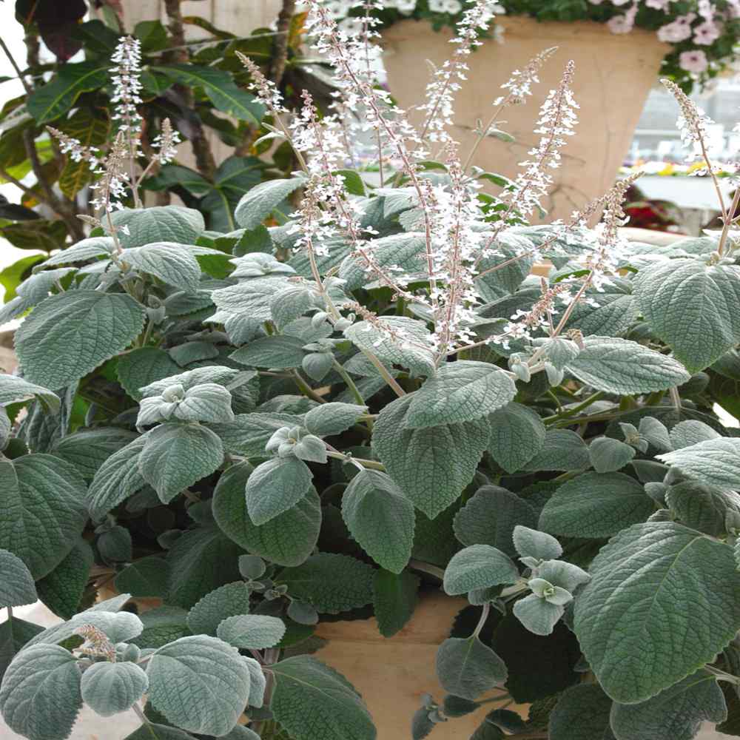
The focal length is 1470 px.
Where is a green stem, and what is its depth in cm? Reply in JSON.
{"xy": [575, 408], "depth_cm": 112.5}
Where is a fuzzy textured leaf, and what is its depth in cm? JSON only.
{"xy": [76, 334], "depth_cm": 107.0}
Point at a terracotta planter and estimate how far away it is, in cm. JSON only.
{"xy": [593, 89], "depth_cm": 238.6}
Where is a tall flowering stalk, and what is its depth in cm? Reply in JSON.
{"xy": [128, 101], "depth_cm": 122.1}
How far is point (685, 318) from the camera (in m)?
0.995
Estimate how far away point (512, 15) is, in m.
2.293
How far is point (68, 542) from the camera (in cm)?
100.7
